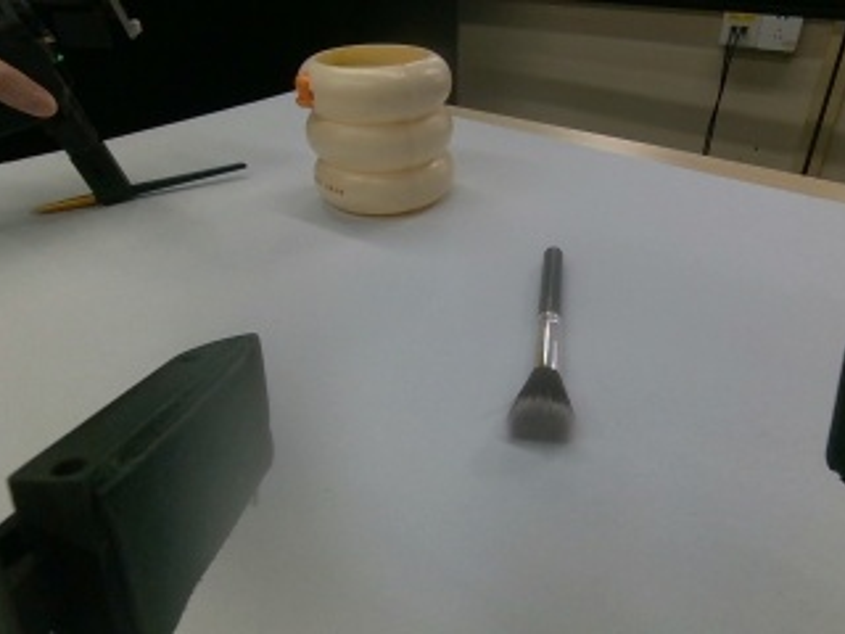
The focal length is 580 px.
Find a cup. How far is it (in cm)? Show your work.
Location: (373, 85)
Opposite edges: (308, 131), (451, 127)
Size in the image = sqrt((451 - 308)^2 + (131 - 127)^2) = 143 px
Real size: about 9.5 cm
Distance from the camera = focal length * real size / size in the image = 580 * 9.5 / 143 = 38.5 cm
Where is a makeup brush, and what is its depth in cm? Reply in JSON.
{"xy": [540, 416], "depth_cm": 23.4}
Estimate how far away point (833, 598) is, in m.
0.174
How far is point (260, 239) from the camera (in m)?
0.380
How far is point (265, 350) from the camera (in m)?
0.281
